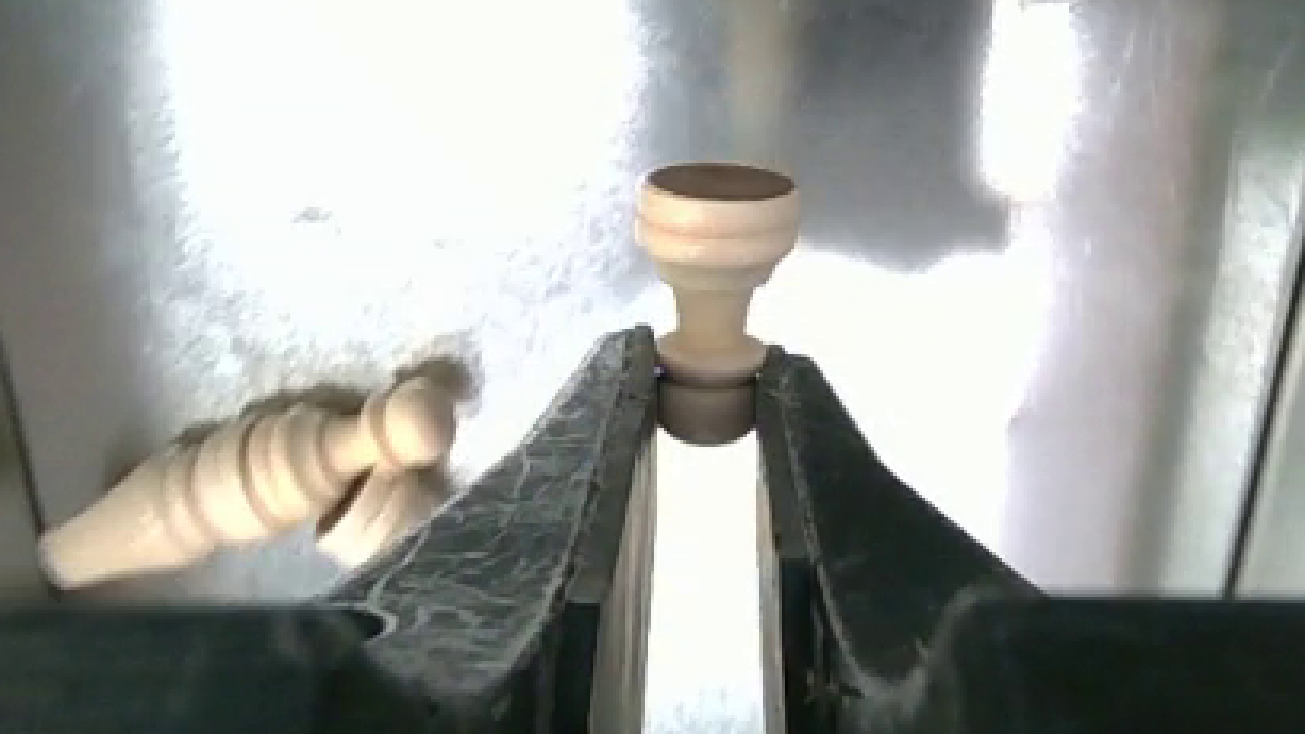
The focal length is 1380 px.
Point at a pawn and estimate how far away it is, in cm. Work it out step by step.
Location: (719, 209)
Endpoints: (716, 164), (716, 441)
Size in the image = 441 - 164 = 277 px
Actual size ≈ 2.8 cm
Depth = focal length * actual size / size in the image = 1380 * 2.8 / 277 = 13.9 cm
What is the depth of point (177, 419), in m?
0.205
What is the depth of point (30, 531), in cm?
21.4
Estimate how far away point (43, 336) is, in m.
0.200
